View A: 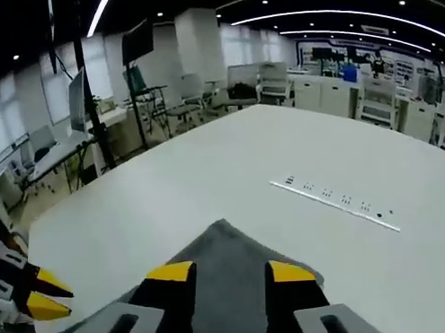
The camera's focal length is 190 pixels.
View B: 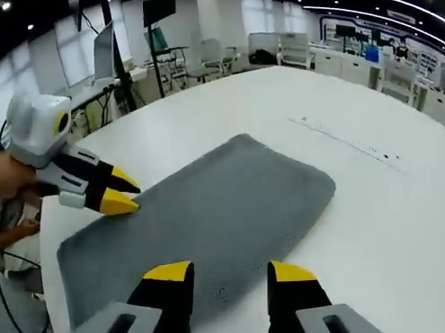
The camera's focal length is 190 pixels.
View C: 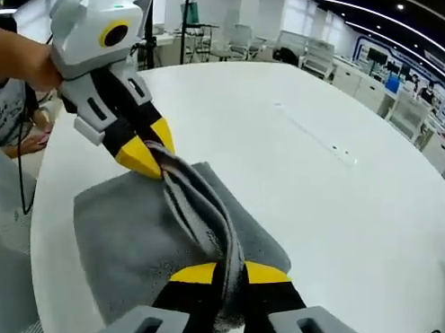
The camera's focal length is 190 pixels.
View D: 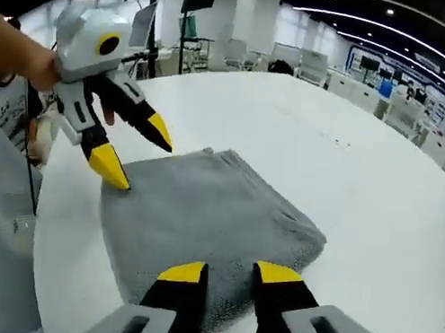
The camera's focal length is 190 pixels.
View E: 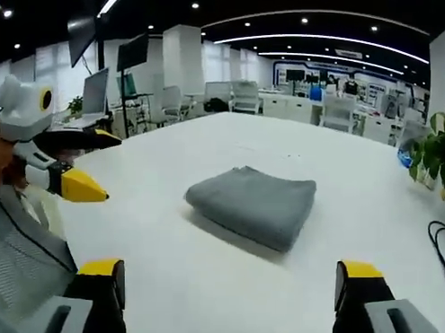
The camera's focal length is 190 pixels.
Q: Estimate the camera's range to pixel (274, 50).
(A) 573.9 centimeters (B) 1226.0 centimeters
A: (A)
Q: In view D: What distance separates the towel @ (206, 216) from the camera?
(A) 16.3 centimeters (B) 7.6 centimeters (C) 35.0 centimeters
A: (A)
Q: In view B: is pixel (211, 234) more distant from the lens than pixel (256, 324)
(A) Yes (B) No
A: (A)
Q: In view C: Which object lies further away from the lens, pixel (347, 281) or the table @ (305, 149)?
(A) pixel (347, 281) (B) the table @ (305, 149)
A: (B)
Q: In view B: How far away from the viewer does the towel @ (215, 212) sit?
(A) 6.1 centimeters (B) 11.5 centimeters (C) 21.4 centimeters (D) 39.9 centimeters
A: (C)
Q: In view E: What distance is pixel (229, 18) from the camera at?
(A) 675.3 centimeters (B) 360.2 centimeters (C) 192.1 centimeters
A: (B)
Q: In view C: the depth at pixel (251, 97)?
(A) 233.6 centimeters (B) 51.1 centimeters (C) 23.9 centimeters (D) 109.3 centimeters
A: (B)
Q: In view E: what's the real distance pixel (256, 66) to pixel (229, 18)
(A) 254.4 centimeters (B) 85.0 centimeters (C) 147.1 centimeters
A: (A)
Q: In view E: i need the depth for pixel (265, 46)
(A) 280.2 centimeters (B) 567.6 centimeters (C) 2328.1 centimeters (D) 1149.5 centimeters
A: (B)
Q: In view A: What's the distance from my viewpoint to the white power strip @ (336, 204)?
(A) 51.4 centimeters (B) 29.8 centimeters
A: (B)
